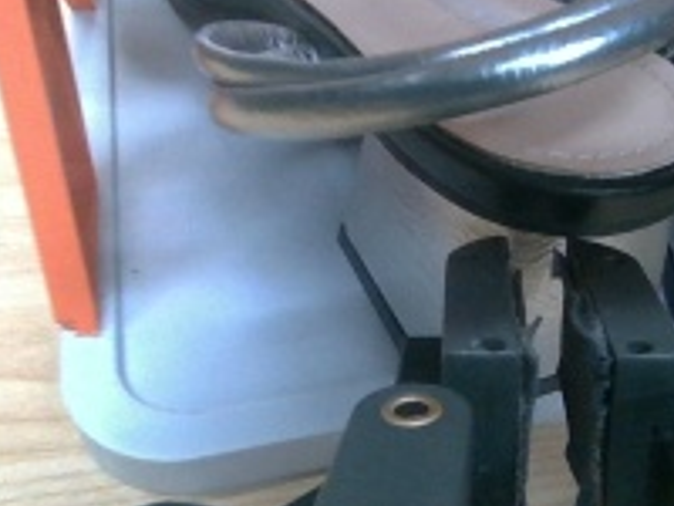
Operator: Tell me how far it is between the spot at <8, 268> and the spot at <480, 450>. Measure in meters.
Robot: 0.125m
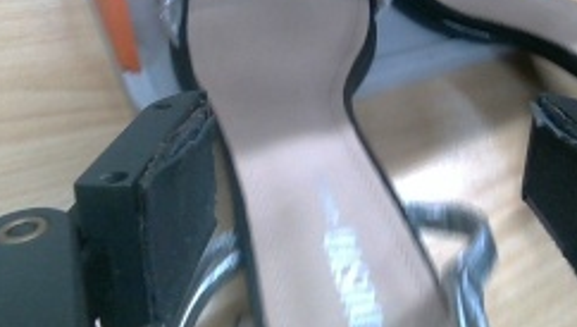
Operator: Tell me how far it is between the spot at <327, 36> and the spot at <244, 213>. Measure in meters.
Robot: 0.089m
